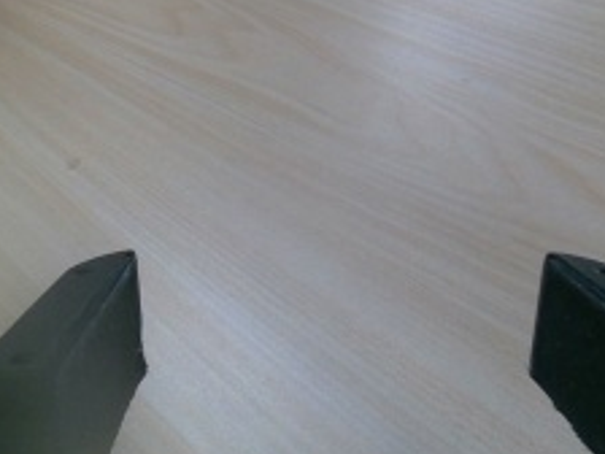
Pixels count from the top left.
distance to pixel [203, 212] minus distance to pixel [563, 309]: 4.6 in.
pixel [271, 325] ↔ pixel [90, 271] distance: 3.5 in.
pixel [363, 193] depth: 8.1 in.
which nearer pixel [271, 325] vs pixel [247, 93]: Pixel [271, 325].
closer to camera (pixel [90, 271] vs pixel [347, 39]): Pixel [90, 271].
